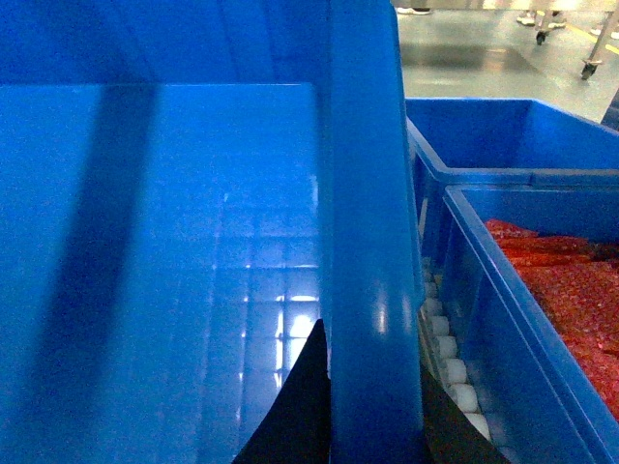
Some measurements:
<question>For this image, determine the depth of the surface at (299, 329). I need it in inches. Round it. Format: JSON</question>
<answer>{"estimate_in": 9}</answer>
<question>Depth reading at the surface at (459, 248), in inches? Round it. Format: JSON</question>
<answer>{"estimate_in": 18}</answer>
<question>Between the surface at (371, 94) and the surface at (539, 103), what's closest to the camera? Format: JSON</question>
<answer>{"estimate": "surface at (371, 94)"}</answer>
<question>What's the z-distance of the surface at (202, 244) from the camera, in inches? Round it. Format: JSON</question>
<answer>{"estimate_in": 10}</answer>
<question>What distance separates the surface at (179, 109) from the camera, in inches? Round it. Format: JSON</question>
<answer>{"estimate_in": 11}</answer>
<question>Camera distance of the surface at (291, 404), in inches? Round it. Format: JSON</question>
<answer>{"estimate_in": 3}</answer>
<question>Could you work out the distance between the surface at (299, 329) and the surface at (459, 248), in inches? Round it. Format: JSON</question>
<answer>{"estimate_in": 11}</answer>
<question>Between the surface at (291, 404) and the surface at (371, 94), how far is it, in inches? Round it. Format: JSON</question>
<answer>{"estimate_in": 3}</answer>
